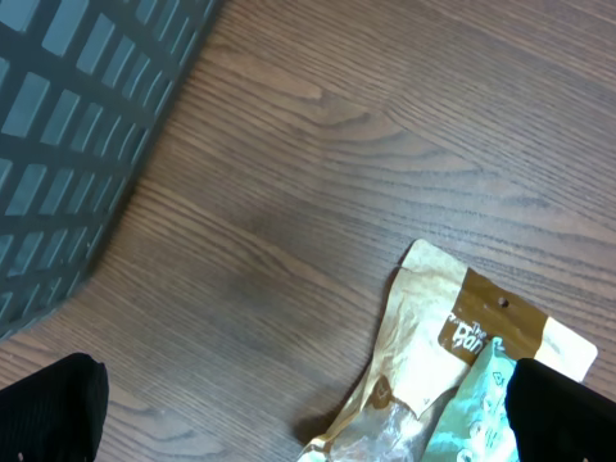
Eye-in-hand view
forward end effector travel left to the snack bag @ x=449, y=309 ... 17 centimeters
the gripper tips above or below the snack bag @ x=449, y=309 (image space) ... below
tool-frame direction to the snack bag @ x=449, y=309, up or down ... down
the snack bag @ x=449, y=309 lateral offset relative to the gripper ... 10 centimeters to the right
